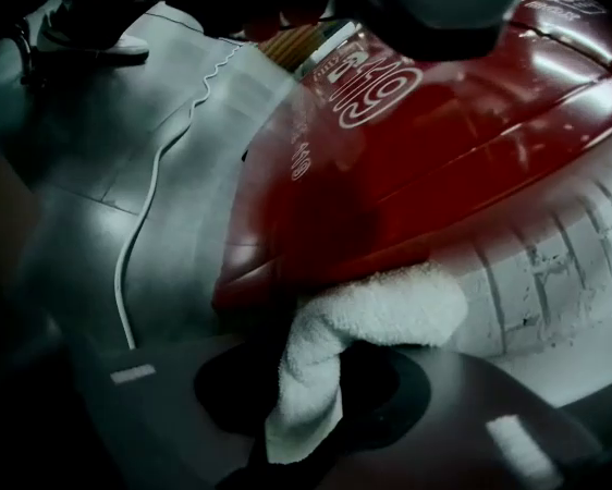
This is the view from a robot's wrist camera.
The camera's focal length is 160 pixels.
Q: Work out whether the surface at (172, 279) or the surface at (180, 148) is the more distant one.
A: The surface at (180, 148).
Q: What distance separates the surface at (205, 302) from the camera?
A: 18.9 cm.
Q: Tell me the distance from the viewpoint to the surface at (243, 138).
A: 32.2 cm.
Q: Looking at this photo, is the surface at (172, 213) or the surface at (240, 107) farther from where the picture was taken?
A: The surface at (240, 107).
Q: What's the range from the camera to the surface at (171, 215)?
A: 19.2 cm.
